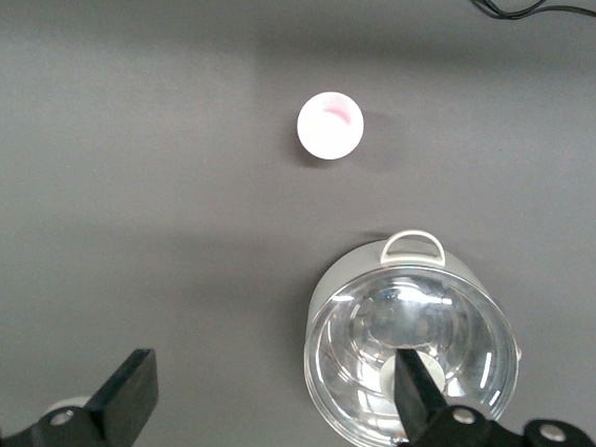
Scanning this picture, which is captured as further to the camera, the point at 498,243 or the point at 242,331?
the point at 242,331

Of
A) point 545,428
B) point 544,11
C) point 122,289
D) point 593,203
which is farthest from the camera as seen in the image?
point 122,289

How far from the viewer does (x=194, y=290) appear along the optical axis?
0.618 metres

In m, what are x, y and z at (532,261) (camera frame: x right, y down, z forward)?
(0.323, 0.053, 0.559)

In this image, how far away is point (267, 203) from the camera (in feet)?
1.909

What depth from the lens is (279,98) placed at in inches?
21.78

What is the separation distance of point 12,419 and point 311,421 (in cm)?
52.1

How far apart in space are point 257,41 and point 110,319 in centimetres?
47.8

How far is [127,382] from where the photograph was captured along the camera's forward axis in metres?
0.128

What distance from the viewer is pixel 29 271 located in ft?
2.102

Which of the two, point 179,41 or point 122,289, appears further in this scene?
point 122,289

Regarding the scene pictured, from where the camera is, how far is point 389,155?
55.3 centimetres

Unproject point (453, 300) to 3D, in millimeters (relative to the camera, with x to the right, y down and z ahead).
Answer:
(194, 96, 506)

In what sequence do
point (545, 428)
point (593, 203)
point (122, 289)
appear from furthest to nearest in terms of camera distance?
point (122, 289), point (593, 203), point (545, 428)

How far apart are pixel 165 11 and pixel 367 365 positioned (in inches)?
21.98

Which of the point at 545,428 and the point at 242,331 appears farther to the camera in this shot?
the point at 242,331

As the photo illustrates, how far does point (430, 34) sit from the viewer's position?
0.519m

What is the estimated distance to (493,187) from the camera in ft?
1.793

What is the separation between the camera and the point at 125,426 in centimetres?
12.6

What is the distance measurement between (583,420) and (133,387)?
70.1 cm

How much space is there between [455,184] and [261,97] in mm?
290

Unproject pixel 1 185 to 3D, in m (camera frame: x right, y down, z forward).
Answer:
(-0.459, -0.059, 0.618)

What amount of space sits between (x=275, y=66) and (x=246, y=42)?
5.1cm
